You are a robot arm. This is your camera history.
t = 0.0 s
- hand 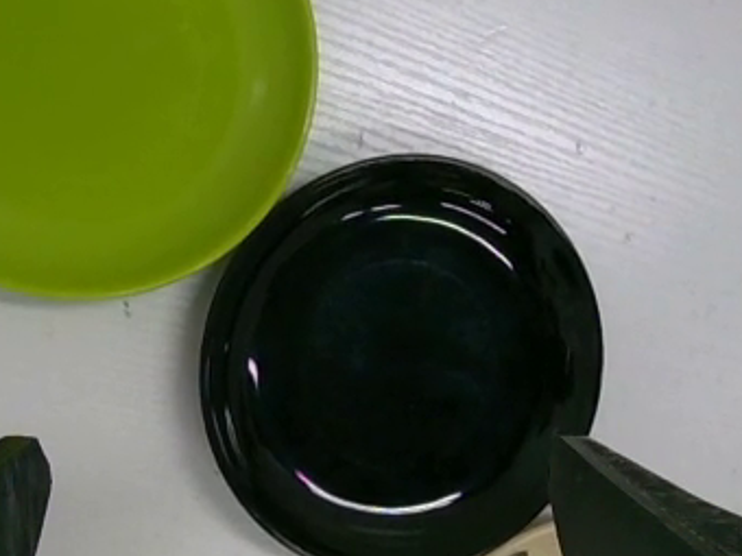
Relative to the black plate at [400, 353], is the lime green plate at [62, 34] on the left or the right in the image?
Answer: Left.
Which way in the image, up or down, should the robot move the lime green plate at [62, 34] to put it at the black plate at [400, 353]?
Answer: Down.
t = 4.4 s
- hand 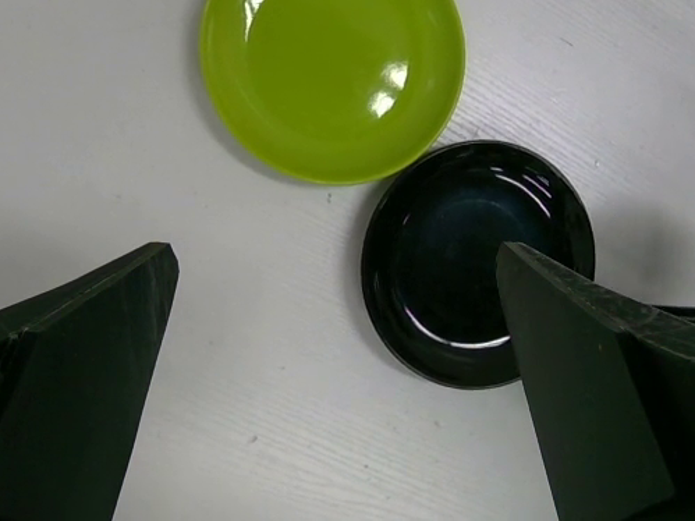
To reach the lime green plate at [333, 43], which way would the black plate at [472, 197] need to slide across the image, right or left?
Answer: Left.
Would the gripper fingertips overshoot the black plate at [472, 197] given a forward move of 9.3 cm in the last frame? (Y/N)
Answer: N.
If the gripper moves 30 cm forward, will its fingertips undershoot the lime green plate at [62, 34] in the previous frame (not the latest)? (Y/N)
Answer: N.
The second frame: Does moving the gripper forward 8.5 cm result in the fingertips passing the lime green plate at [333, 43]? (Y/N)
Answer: N.
